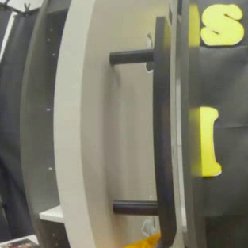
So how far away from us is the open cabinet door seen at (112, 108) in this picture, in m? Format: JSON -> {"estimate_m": 0.152}
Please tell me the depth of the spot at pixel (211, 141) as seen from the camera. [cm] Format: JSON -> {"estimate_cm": 79.4}
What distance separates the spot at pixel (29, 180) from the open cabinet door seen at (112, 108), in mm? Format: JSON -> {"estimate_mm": 380}
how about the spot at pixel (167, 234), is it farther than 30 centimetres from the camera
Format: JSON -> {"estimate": false}
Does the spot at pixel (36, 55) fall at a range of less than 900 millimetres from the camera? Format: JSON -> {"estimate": true}
